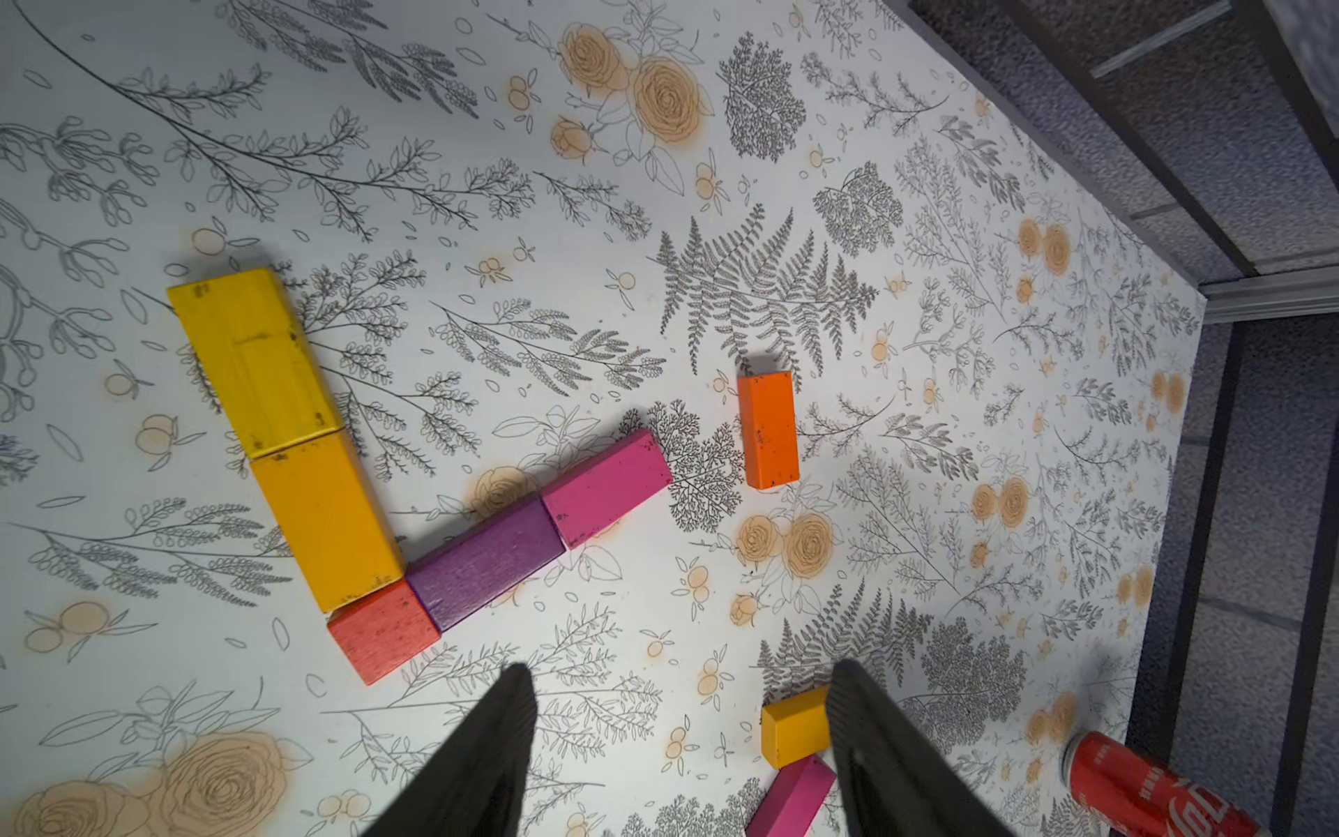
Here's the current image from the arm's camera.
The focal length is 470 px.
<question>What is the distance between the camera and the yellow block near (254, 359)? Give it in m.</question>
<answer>Roughly 0.168 metres</answer>
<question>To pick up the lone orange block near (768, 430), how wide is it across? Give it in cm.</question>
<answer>Roughly 3.2 centimetres</answer>
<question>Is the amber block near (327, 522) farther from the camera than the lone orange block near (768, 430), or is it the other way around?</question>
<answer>The lone orange block</answer>
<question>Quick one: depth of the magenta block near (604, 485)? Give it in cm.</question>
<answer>Roughly 22.5 centimetres</answer>
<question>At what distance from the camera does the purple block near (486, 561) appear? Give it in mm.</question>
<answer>Roughly 205 millimetres</answer>
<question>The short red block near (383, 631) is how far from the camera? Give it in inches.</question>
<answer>Roughly 7.4 inches</answer>
